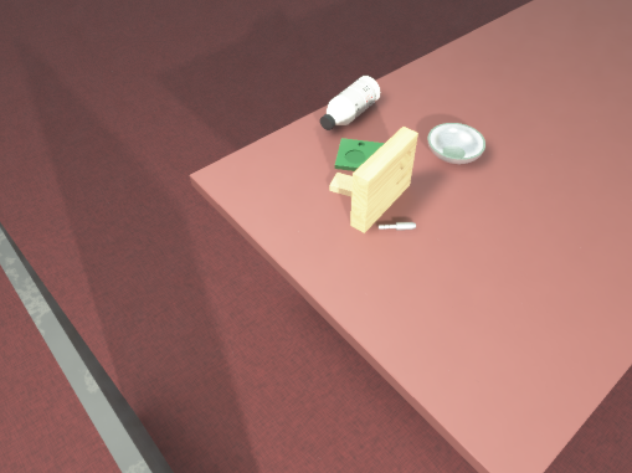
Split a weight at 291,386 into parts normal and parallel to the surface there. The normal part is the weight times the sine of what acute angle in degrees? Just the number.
90
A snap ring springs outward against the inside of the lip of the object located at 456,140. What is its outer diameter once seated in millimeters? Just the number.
100
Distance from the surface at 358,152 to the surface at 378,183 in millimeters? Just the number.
197
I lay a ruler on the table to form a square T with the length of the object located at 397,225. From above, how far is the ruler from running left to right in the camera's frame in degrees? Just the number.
89
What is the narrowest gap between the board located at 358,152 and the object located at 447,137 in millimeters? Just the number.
82
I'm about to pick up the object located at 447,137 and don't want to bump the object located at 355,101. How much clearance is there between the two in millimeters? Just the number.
146
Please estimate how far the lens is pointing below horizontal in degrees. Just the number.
50
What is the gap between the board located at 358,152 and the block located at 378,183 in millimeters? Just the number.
30
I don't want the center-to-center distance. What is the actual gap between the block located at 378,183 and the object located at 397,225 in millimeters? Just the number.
13
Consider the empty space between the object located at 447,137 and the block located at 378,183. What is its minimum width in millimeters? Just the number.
75
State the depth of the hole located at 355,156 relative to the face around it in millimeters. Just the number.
3
